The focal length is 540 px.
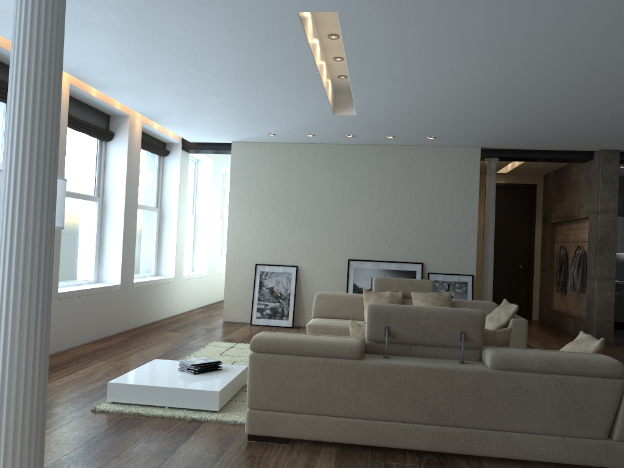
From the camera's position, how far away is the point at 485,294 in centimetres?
880

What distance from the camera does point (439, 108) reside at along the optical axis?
6.31 meters

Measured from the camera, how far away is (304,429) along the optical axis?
354cm

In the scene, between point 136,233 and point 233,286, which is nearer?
point 136,233

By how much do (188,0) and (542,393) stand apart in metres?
3.52

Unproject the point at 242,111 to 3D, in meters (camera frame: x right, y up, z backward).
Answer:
(-0.89, 1.57, -6.89)

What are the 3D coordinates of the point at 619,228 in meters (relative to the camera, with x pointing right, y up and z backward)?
(6.09, 0.10, -10.71)

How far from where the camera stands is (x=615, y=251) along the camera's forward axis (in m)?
8.18

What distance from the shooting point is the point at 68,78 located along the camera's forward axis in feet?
19.6

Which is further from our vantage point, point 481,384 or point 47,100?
point 481,384

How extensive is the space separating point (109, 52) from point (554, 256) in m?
8.91

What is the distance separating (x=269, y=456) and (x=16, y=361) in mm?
2005

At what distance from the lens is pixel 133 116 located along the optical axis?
757 centimetres

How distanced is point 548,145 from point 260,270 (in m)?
4.85

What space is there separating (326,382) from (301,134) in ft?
17.4

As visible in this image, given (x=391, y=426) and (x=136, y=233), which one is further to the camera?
(x=136, y=233)

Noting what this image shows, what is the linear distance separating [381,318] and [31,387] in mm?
2346

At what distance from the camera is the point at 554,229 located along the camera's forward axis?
1058 cm

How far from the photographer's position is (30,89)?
1779 mm

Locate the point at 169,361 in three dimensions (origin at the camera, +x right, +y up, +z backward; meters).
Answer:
(-1.33, -1.19, -5.05)

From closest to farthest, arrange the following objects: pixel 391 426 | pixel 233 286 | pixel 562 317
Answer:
pixel 391 426 < pixel 233 286 < pixel 562 317

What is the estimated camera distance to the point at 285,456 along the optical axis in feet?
11.1

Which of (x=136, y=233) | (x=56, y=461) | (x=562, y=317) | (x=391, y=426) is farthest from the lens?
(x=562, y=317)
